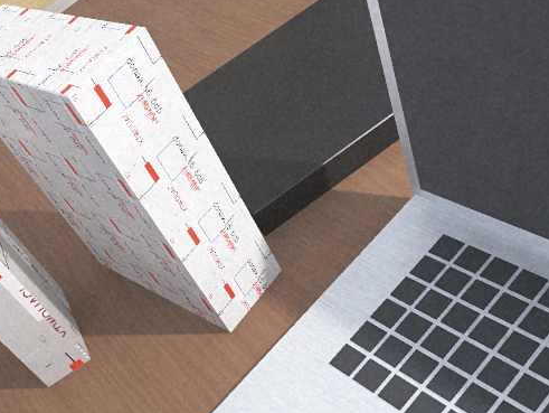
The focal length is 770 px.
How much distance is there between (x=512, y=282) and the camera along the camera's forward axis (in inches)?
17.58

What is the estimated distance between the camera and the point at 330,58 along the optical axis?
64.6 centimetres

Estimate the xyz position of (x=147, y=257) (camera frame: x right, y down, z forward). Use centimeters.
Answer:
(-8.4, 3.4, 50.8)

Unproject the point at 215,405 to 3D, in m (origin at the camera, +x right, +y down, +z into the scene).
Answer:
(-0.037, 0.123, 0.478)

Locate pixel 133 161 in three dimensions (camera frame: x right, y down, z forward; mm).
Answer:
(-76, -24, 418)

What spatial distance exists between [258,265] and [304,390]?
0.099 m

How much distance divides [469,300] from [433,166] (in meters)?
0.089

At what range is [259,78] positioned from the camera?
66.4cm

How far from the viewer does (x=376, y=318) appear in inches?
18.24

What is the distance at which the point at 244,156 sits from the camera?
59.8cm

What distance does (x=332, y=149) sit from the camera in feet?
1.855

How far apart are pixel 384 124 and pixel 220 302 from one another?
18.2 cm

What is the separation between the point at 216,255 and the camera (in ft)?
1.587

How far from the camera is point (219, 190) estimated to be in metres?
0.471

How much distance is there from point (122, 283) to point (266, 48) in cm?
25.2

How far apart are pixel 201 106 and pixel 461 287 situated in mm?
303

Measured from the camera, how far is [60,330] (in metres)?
0.518
